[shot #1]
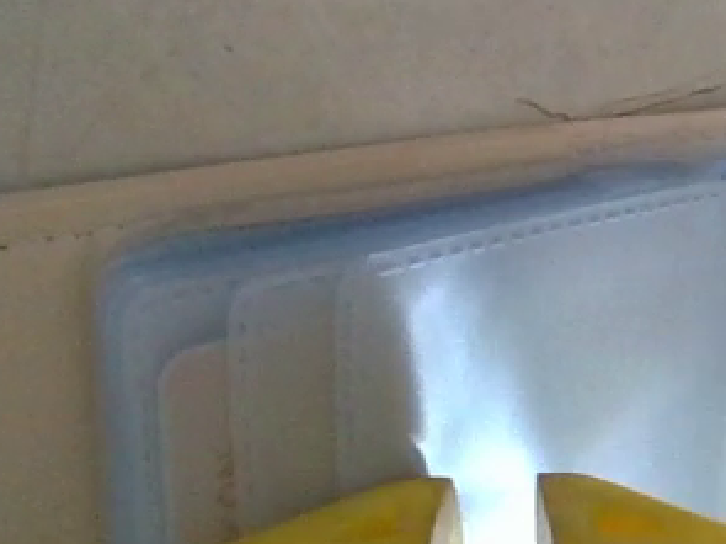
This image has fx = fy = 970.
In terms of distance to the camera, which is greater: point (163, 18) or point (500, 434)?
point (500, 434)

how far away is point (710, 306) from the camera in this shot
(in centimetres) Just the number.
10.6

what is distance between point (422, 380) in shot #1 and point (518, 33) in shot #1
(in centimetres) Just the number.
3.5

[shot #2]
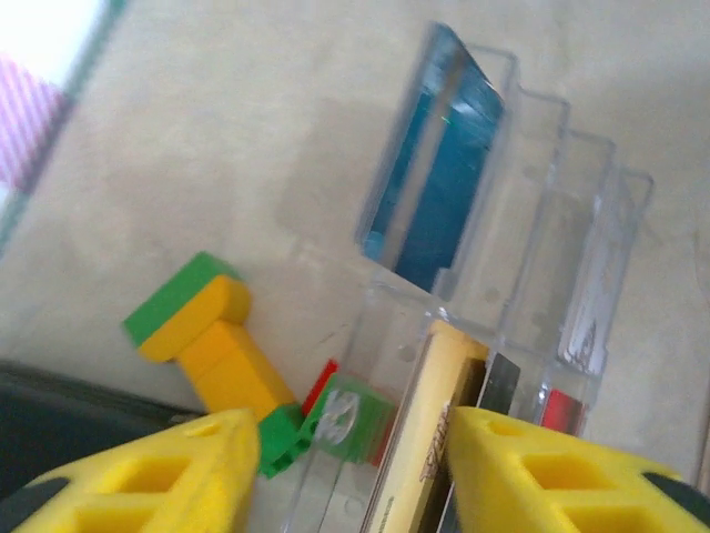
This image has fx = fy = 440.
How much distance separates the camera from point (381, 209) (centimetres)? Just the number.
14.0

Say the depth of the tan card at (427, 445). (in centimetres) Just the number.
15.0

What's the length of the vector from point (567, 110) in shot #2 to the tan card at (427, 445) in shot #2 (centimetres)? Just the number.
21.1

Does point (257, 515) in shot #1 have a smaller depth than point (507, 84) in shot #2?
Yes

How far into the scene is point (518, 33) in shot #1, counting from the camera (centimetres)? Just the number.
8.8

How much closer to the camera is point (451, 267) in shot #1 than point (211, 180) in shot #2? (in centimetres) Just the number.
20.0

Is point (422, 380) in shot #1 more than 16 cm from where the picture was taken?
No

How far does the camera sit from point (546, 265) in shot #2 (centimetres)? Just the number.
23.4

